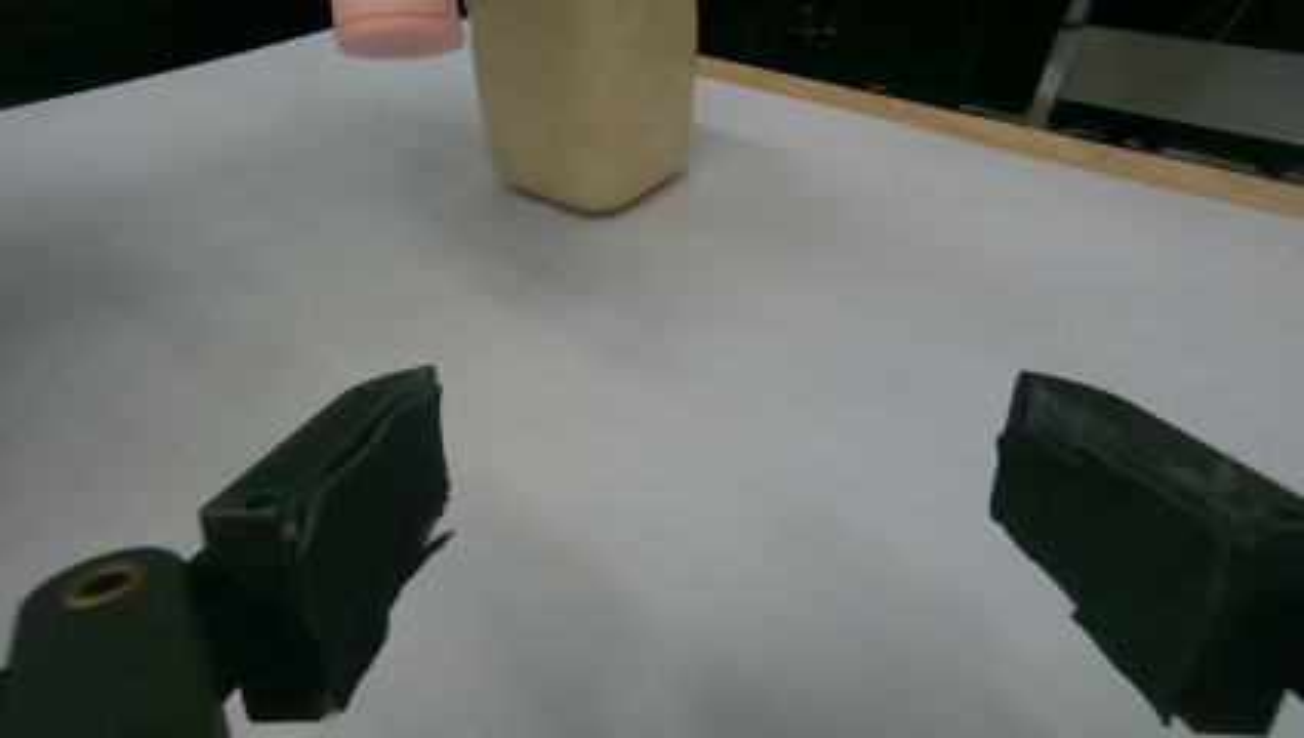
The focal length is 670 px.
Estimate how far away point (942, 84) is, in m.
1.590
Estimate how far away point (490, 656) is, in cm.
16.1
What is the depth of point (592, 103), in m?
0.275
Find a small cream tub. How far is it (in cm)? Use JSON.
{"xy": [585, 99], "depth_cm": 27.4}
